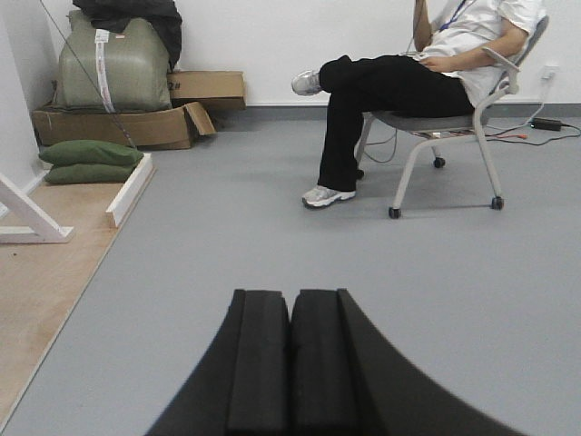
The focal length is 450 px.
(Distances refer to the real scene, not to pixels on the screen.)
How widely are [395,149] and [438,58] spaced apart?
3.079 ft

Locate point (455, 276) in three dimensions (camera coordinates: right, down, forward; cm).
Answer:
(59.1, 25.7, 161.8)

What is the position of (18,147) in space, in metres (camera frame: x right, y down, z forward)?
(-1.280, -0.271, 2.144)

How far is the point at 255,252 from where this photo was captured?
1758 mm

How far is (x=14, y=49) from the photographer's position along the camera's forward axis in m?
2.55

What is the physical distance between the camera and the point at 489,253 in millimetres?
1745

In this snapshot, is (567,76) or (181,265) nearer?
(181,265)

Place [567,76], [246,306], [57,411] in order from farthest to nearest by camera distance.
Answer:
1. [567,76]
2. [57,411]
3. [246,306]

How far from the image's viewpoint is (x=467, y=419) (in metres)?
0.08

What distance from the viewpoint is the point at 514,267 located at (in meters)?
1.67

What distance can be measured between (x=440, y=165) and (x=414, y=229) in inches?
29.26

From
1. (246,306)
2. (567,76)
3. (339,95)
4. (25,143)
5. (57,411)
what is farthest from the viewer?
(567,76)

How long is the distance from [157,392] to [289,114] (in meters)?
2.38

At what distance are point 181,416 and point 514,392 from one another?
132.3 cm

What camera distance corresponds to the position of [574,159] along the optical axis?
8.493 ft

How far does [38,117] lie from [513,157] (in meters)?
2.75

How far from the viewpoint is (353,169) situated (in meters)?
2.08

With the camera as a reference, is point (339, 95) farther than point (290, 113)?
No

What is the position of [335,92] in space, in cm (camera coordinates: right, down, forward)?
(19.5, -48.0, 192.2)

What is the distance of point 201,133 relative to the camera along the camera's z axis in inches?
106.74

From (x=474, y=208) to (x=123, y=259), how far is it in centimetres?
152.8

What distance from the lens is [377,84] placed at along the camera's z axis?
1697 mm

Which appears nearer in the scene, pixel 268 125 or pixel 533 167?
pixel 533 167
